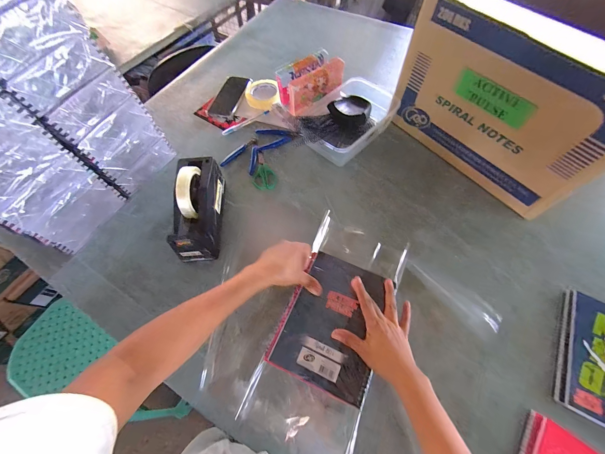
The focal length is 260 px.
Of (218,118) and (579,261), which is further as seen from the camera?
(218,118)

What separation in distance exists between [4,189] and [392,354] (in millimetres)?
657

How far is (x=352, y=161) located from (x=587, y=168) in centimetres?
40.9

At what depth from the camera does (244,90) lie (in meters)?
0.771

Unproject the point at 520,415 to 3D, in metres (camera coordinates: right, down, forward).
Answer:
(0.338, 0.291, 0.396)

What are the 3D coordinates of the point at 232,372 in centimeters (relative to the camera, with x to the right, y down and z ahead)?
(-12.3, 25.7, 45.1)

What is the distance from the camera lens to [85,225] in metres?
0.558

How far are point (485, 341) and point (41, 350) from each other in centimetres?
113.0

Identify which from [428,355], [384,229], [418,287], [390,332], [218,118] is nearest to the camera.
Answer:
[390,332]

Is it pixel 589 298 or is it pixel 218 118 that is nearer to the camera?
pixel 589 298

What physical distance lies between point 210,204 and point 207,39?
1351 millimetres

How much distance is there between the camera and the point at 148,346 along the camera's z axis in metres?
0.297

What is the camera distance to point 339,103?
0.642 meters

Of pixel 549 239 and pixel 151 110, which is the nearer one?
pixel 549 239

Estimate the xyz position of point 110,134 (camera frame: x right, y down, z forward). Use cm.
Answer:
(-38.8, -18.7, 51.8)

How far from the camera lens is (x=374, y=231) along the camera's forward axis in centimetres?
54.6

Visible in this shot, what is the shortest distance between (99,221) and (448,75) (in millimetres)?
816

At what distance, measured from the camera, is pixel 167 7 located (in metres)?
1.380

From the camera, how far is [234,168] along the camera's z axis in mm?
641

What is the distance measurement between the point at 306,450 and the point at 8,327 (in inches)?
54.95

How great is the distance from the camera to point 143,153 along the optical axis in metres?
0.598

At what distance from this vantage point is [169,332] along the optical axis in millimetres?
311

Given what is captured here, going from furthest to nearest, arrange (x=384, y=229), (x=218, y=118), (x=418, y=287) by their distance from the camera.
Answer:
(x=218, y=118) → (x=384, y=229) → (x=418, y=287)
